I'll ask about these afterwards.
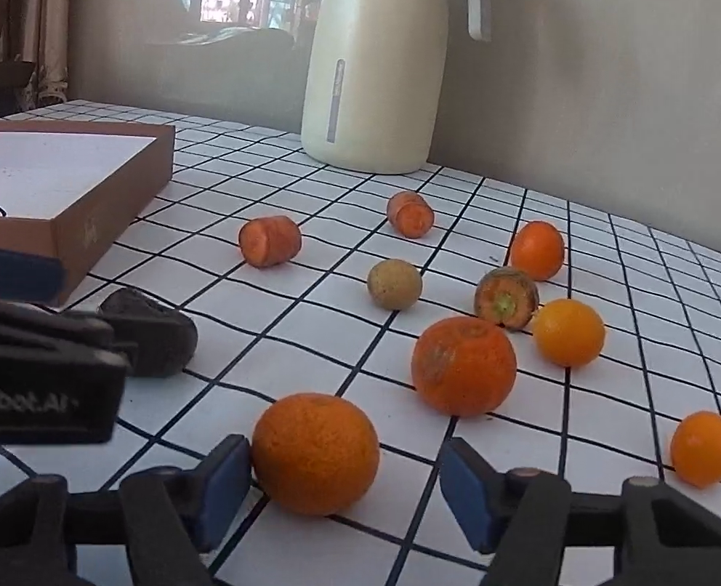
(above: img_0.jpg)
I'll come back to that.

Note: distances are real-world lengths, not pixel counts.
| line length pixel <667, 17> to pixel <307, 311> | 519mm |
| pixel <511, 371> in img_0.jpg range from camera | 210mm |
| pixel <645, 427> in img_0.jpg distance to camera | 227mm |
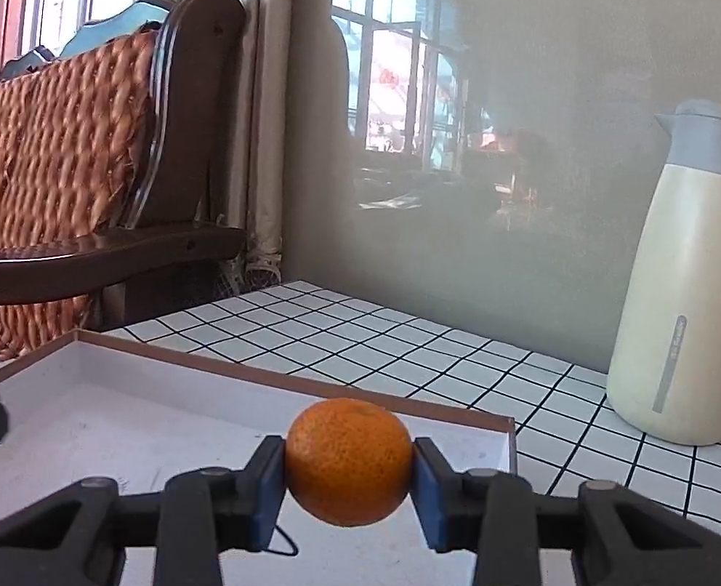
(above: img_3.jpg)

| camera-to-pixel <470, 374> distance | 492mm |
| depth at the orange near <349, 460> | 121mm |
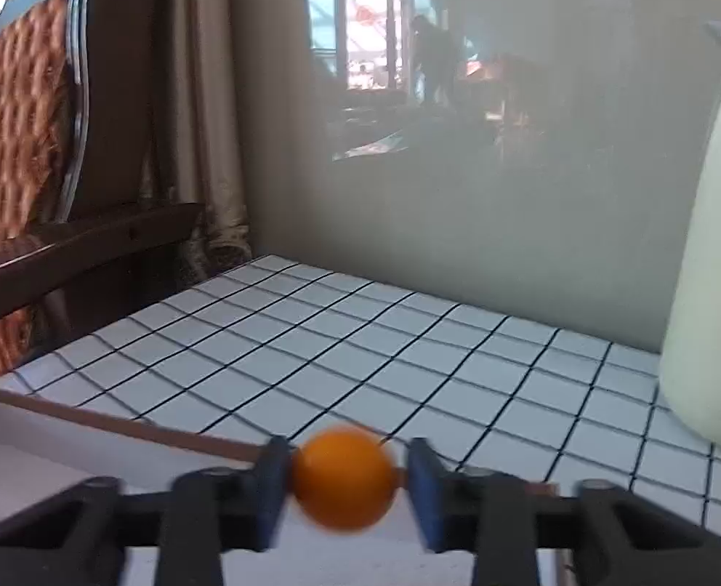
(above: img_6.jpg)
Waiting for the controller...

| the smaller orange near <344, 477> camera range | 126mm |
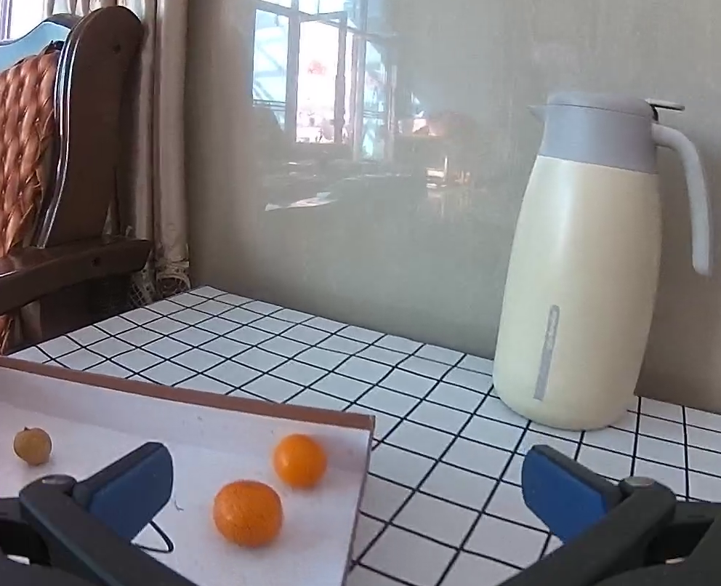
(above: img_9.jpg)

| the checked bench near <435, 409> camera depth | 456mm |
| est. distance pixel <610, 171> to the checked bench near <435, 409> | 244mm |
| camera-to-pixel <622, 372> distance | 410mm |
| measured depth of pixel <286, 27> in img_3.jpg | 694mm |
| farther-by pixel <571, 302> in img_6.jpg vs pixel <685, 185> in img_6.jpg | 89mm |
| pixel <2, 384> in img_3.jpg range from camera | 313mm |
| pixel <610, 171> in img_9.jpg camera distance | 374mm |
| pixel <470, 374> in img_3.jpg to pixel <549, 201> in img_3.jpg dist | 216mm |
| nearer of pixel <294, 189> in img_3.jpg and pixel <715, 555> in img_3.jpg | pixel <715, 555> in img_3.jpg |
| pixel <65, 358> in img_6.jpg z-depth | 399mm |
